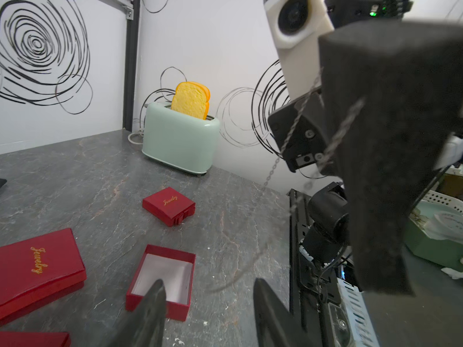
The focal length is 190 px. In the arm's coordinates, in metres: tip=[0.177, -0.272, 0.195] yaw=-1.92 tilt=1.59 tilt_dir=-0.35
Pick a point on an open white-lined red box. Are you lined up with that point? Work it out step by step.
Open white-lined red box: pixel (168, 275)
Where the gripper would land, going straight down: below the image
Gap right in the image: about -0.021 m
Gap up in the image: about 0.151 m
Image right, in the arm's axes = (cos(yaw), sin(yaw)) = (cos(-1.92), sin(-1.92)) = (-0.342, -0.940)
Image up, in the arm's axes = (-sin(yaw), cos(yaw)) = (0.940, -0.342)
Move = gap right * image right + gap up * image up = -0.021 * (-0.342, -0.940) + 0.151 * (0.940, -0.342) = (0.149, -0.032) m
New position = tip + move = (0.177, -0.272) + (0.149, -0.032) = (0.326, -0.304) m
Length of the move = sqrt(0.149^2 + (-0.032)^2) = 0.152 m
Lined up (within 0.02 m)? 0.152 >= 0.02, so no
